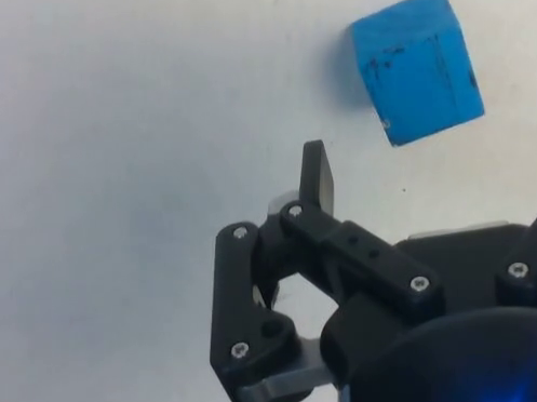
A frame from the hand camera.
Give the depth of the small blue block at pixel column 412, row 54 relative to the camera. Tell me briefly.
Its depth is about 29.5 centimetres.
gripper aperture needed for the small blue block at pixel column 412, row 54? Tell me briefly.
I'd estimate 4.7 centimetres.
